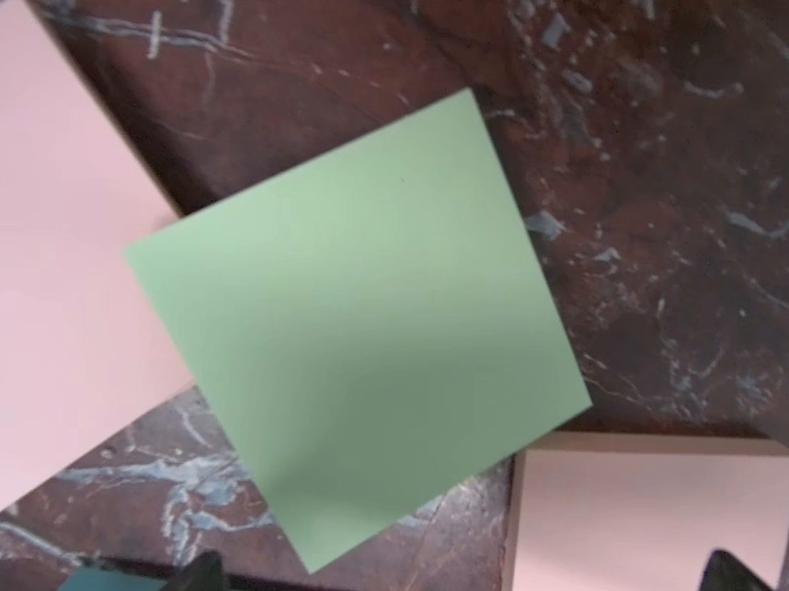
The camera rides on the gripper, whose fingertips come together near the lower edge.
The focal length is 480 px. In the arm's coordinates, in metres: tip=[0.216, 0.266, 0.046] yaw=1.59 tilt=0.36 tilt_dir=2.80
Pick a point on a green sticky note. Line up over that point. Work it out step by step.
Green sticky note: at (361, 324)
Where the gripper would land: (446, 479)
Gap right in the picture ≈ -0.020 m
Gap up in the picture ≈ 0.043 m
Picture right, in the arm's axes = (cos(yaw), sin(yaw)) = (cos(1.59), sin(1.59)) = (-0.019, 1.000)
Picture up, in the arm's axes = (-sin(yaw), cos(yaw)) = (-1.000, -0.019)
Move = gap right × picture right + gap up × picture up = -0.020 × (-0.019, 1.000) + 0.043 × (-1.000, -0.019) = (-0.043, -0.021) m
New position = tip + move = (0.216, 0.266) + (-0.043, -0.021) = (0.173, 0.245) m
Length of the move = √((-0.043)² + (-0.021)²) = 0.048 m
Lined up before moving (within 0.02 m)? 0.048 ≥ 0.02, so no
